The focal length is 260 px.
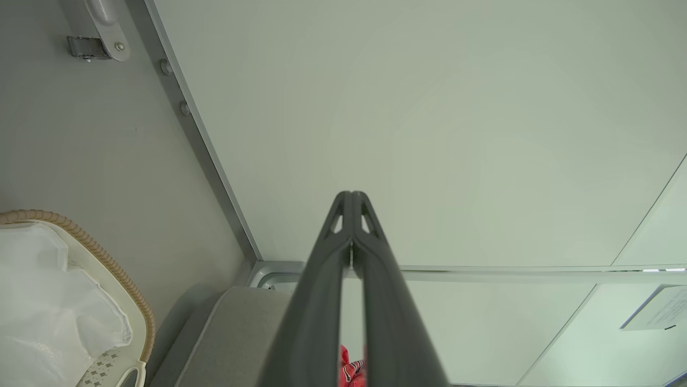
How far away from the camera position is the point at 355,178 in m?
0.670

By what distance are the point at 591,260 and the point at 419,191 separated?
21.59 inches

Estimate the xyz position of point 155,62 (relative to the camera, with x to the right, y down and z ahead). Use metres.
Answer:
(-0.432, -0.279, 0.581)

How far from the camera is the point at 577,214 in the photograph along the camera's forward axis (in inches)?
24.55

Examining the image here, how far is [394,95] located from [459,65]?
0.433 ft

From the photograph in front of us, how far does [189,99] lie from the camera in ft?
1.960

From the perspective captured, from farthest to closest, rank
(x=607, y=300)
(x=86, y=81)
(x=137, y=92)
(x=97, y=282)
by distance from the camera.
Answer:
1. (x=607, y=300)
2. (x=137, y=92)
3. (x=86, y=81)
4. (x=97, y=282)

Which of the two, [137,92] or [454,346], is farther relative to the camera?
[454,346]

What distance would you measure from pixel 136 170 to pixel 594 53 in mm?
901

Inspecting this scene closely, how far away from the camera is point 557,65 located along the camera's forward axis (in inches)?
18.01

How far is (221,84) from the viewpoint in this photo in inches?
22.43

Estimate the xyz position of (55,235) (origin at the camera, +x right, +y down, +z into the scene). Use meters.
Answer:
(-0.326, 0.059, 0.274)

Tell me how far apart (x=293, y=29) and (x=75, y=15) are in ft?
1.221

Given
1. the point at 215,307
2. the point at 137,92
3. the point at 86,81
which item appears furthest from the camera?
the point at 215,307

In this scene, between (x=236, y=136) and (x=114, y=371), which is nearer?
(x=114, y=371)

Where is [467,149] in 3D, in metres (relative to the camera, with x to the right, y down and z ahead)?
(0.277, -0.078, 0.580)

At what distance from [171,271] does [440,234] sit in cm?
70.1

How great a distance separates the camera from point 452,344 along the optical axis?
3.332 ft

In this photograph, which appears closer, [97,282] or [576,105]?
[97,282]

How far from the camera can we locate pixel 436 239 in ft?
2.471

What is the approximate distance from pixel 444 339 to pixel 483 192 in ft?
2.301

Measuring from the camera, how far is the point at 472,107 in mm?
528

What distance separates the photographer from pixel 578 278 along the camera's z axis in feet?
2.326
